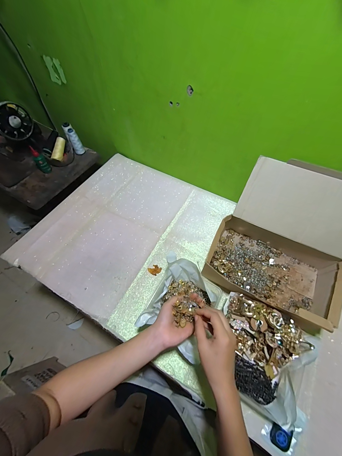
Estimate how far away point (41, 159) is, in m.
0.761
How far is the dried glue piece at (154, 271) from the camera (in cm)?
59.1
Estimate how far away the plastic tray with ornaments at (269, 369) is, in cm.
43.8
